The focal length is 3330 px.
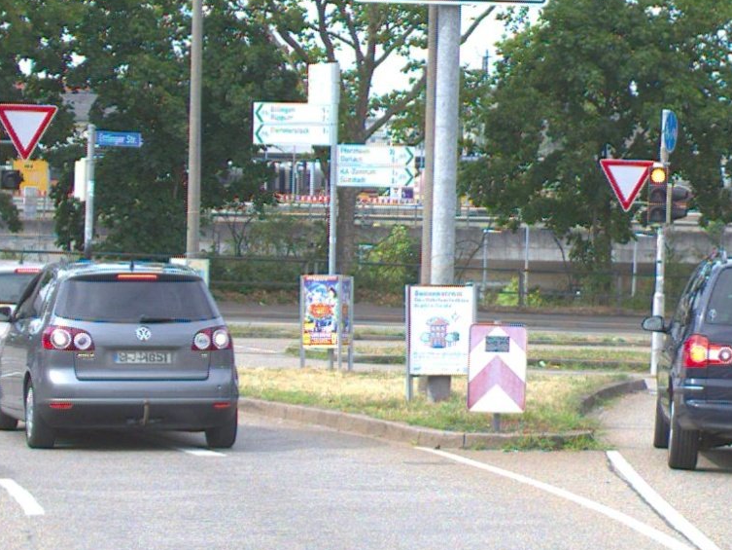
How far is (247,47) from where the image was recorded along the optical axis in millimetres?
68313

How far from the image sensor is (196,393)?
27245 millimetres

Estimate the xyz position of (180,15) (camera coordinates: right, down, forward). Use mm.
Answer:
(-3813, -5287, 68520)

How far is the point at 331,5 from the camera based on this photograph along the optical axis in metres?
68.9

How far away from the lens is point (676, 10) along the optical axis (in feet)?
238

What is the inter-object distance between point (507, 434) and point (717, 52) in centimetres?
4459

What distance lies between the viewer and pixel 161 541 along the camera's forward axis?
18404mm

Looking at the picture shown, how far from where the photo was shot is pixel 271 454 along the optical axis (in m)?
26.1

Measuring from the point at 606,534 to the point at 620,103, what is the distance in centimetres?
5851

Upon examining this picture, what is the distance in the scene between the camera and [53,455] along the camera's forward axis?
25.4m

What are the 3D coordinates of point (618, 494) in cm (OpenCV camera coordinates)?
(175, 150, 2302)

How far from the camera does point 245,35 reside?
68465 mm

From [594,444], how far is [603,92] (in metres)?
45.2

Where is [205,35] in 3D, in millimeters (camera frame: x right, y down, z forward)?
(-3454, -5102, 71888)

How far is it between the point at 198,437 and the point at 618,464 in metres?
4.13

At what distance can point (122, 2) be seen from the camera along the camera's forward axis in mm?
68164
